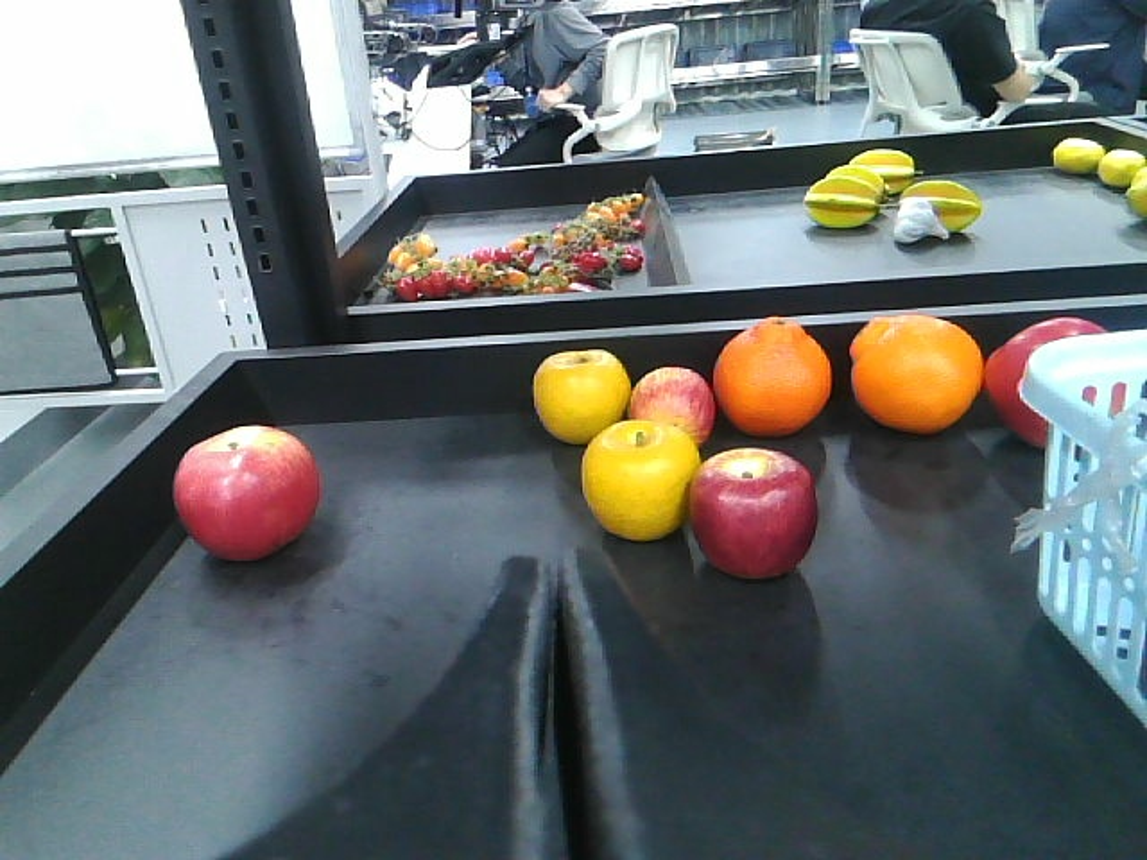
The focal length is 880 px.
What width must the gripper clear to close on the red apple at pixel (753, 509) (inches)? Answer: 3.0in
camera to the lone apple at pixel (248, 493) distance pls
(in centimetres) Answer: 59.5cm
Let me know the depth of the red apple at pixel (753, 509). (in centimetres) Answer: 53.7cm
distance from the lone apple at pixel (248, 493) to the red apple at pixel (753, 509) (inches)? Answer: 13.0in
